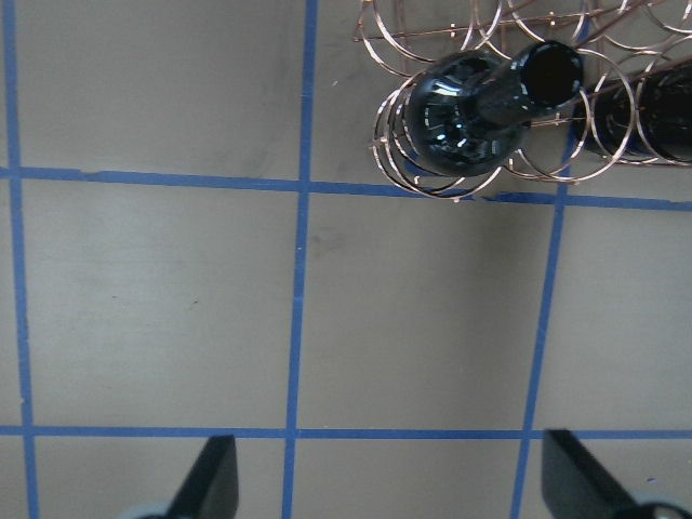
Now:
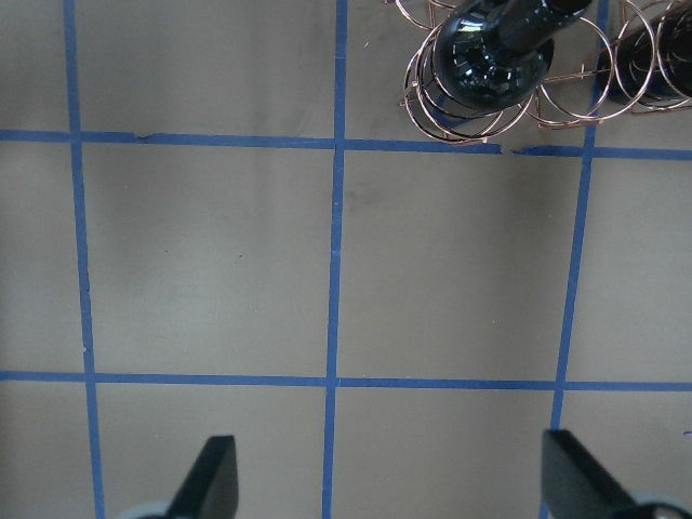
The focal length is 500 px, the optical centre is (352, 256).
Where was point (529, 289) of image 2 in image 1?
[498, 338]
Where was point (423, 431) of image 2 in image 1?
[387, 483]
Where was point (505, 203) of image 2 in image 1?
[475, 251]
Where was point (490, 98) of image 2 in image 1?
[464, 166]
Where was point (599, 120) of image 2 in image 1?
[575, 181]
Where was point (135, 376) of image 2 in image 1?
[79, 429]
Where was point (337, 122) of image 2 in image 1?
[303, 164]
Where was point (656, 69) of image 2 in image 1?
[635, 129]
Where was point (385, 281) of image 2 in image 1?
[350, 329]
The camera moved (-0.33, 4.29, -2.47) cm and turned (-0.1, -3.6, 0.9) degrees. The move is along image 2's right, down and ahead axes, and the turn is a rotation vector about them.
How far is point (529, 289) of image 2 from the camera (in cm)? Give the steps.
Match in image 1: (498, 338)
Lens distortion: small
With the camera's turn undone = (498, 338) rotated by (0.1, 3.6, -0.9) degrees = (534, 336)
Shift in y = 336 - 289 = 47 px
Pixels from centre = 336 - 256 = 80 px
Depth = (focal length * move down - pixels from centre * move ahead) / shift = (500 * 4.29 - 80 * (-2.47)) / 47 = (2145 - (-197.6)) / 47 = 2342.6 / 47 = 49.8 cm
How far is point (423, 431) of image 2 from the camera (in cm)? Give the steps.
Match in image 1: (387, 483)
Lens distortion: small
With the camera's turn undone = (387, 483) rotated by (0.1, 3.6, -0.9) degrees = (422, 483)
Shift in y = 483 - 431 = 52 px
Pixels from centre = 483 - 256 = 227 px
Depth = (focal length * move down - pixels from centre * move ahead) / shift = (500 * 4.29 - 227 * (-2.47)) / 52 = (2145 - (-560.69)) / 52 = 2705.69 / 52 = 52.0 cm
